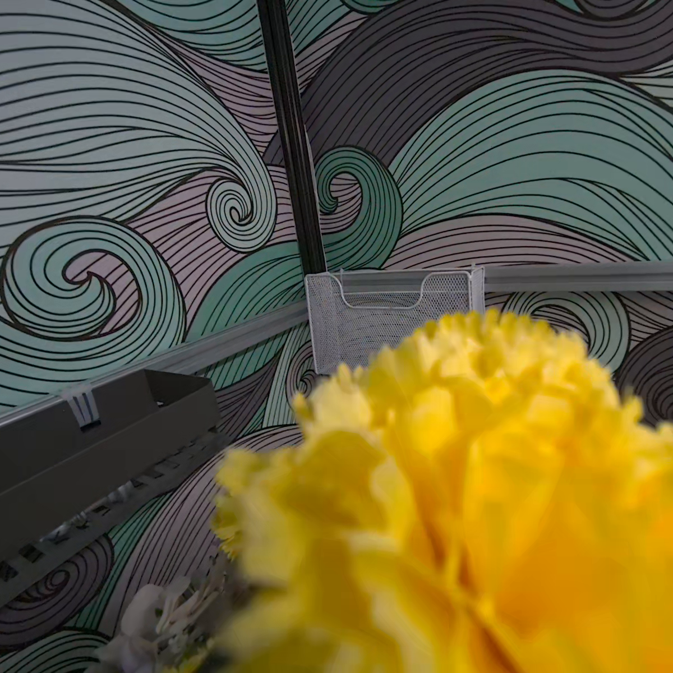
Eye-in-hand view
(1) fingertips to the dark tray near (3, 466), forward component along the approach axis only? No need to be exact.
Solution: approximately 0.17 meters
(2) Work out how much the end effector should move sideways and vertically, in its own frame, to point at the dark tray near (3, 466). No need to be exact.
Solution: 0.31 meters to the left, then 0.13 meters down
